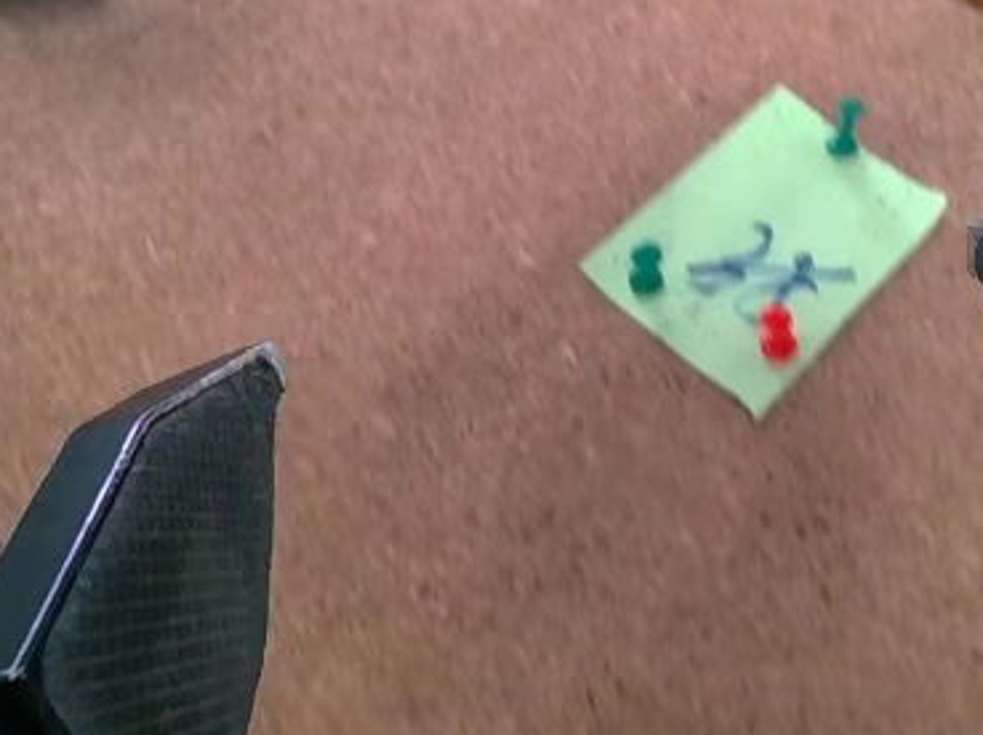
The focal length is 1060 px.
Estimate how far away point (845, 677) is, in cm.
19.0
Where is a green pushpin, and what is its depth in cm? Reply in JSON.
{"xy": [851, 110], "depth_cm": 25.6}
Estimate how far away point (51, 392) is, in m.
0.218
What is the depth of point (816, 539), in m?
0.204
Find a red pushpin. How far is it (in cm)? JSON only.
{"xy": [781, 344], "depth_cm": 22.4}
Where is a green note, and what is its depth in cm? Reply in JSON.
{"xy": [768, 219], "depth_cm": 24.5}
